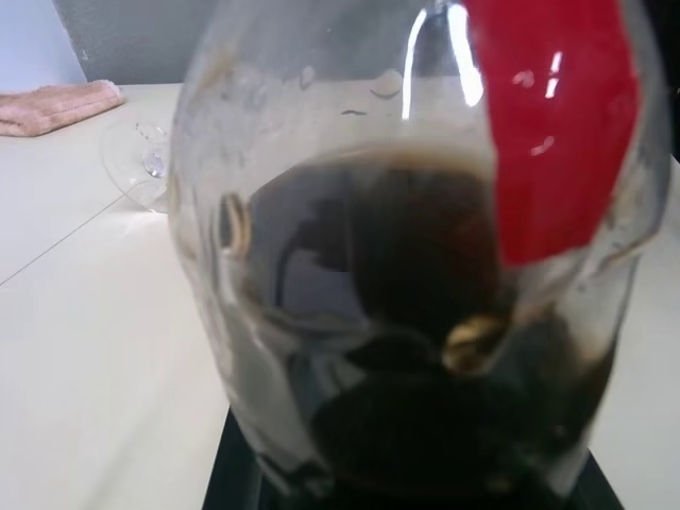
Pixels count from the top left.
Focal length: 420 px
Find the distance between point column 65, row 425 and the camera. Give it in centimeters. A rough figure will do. 17 centimeters.
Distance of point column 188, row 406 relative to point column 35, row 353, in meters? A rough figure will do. My estimate is 0.09 meters.
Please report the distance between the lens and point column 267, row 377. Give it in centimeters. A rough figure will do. Approximately 11 centimeters.
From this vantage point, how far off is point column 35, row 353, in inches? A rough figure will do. That's 8 inches.
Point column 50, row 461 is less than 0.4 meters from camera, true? Yes
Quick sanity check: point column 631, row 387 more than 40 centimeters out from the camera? No
